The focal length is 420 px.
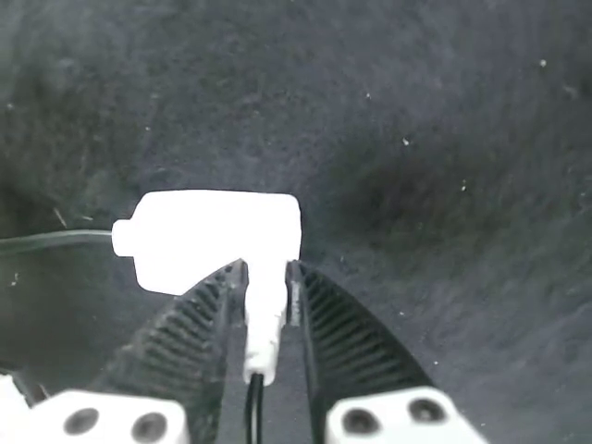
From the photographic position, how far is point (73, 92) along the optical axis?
113 mm

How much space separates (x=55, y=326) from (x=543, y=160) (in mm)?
186

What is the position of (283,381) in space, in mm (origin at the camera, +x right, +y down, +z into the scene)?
(-3, 75, 190)

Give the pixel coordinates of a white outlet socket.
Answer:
[214,231]

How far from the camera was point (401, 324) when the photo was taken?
16.3 centimetres

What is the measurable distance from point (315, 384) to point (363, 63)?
7.6cm

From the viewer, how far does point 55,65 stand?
0.108 meters

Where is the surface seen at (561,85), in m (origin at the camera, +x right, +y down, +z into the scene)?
(0.069, -0.033, 0.108)

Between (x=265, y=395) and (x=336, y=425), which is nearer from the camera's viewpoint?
(x=336, y=425)

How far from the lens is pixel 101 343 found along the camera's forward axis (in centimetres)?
17.8

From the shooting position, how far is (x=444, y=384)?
0.608ft

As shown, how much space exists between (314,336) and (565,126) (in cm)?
8.8

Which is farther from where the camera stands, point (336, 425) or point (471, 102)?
point (471, 102)

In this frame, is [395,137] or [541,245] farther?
[541,245]

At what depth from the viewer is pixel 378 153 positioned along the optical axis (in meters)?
0.120

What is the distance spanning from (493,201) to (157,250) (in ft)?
0.349

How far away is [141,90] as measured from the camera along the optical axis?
0.112 metres

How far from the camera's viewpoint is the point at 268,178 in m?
0.127
